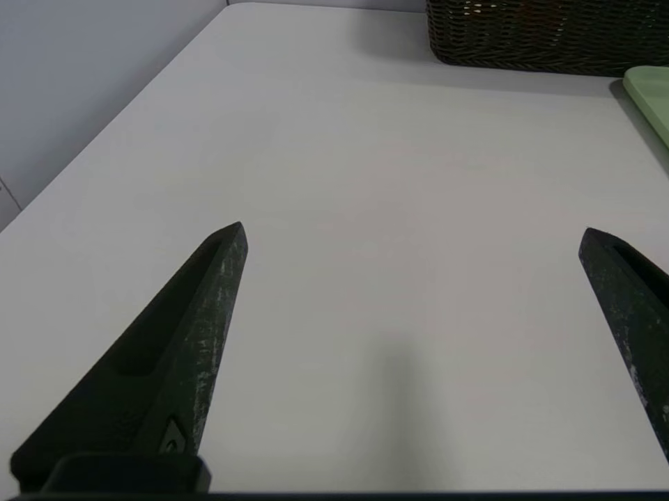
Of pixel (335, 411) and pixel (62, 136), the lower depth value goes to pixel (335, 411).
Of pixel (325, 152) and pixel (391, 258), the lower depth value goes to pixel (391, 258).
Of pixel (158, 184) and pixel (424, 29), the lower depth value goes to pixel (158, 184).
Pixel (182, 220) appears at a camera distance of 27.1 centimeters.
